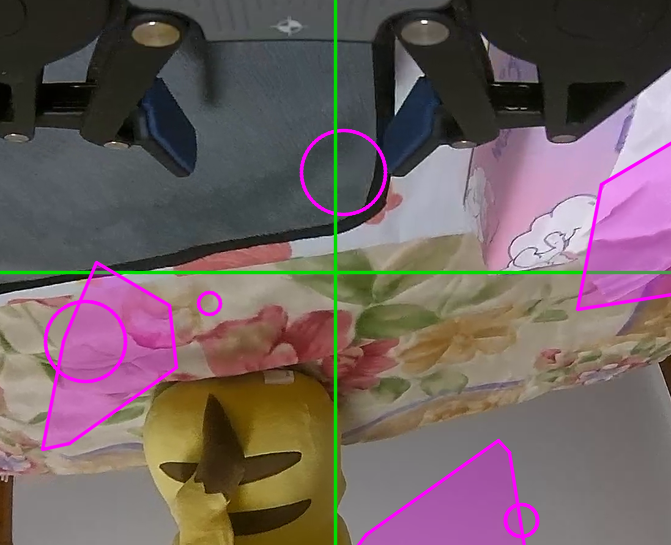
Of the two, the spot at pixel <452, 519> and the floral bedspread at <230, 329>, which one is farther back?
spot at pixel <452, 519>
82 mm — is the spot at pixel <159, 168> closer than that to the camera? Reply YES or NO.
NO.
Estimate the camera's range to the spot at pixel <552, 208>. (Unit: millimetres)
188
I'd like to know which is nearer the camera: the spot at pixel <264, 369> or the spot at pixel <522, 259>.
spot at pixel <522, 259>
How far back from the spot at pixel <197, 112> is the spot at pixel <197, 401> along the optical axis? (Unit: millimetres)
267
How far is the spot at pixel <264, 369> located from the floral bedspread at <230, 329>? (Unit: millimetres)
96
